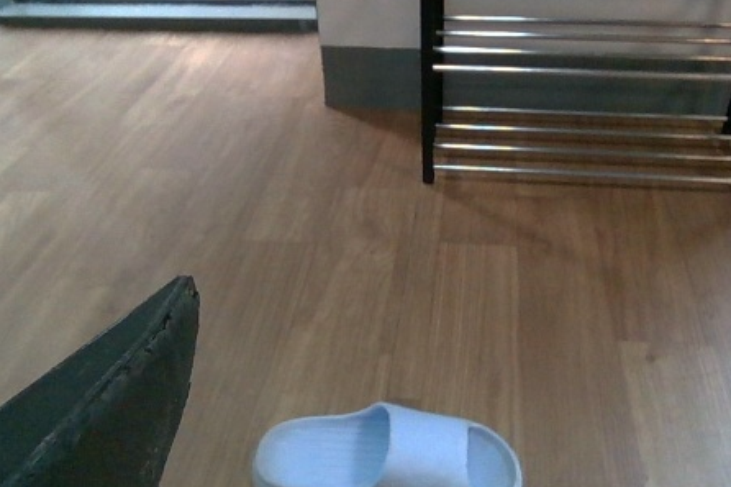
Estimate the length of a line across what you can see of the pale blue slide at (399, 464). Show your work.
Physical size ≈ 24.4 cm
Edges: (259, 444), (522, 482)
Size in pixels = √((522 - 259)² + (482 - 444)²) = 266 px
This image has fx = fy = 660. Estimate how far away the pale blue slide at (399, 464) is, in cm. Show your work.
Distance from the camera = focal length × physical size / size in pixels = 660 × 24.4 / 266 = 60.5 cm
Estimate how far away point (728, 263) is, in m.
0.843
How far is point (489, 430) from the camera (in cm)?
60.8
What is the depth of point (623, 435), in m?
0.644
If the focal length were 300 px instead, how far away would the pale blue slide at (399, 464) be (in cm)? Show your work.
Distance from the camera = focal length × physical size / size in pixels = 300 × 24.4 / 266 = 27.5 cm
